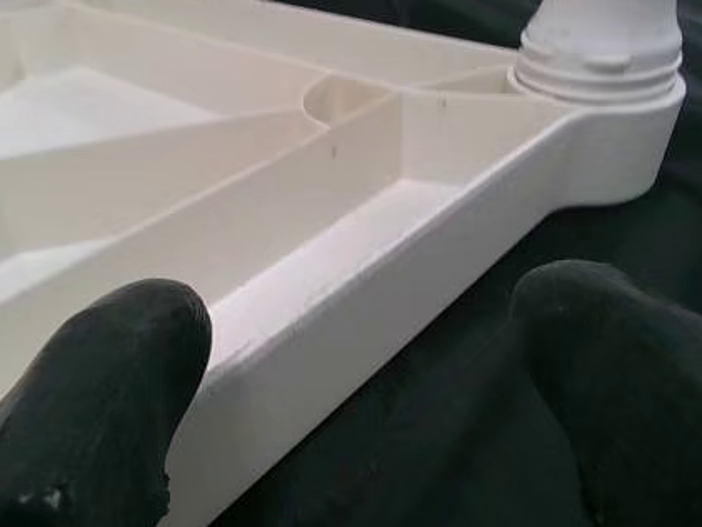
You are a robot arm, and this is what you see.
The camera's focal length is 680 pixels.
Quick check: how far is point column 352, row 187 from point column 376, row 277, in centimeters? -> about 7.8 centimetres
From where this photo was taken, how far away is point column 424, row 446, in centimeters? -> about 15.7 centimetres
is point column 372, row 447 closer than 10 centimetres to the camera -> nope
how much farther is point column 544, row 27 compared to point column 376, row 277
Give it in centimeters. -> about 8.1 centimetres
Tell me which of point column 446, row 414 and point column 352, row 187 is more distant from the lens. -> point column 352, row 187
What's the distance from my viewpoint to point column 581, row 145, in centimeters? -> about 22.6 centimetres
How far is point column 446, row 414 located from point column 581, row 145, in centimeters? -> about 11.1 centimetres
